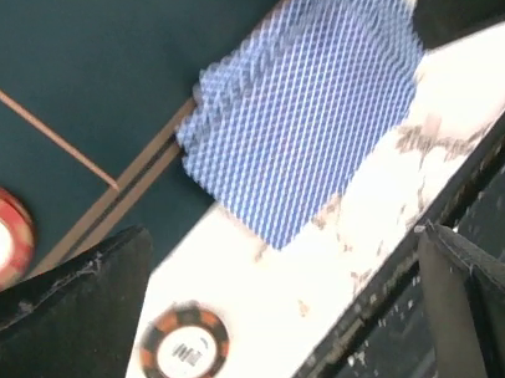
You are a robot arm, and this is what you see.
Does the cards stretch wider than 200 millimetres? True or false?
False
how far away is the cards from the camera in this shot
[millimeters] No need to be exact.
239 millimetres
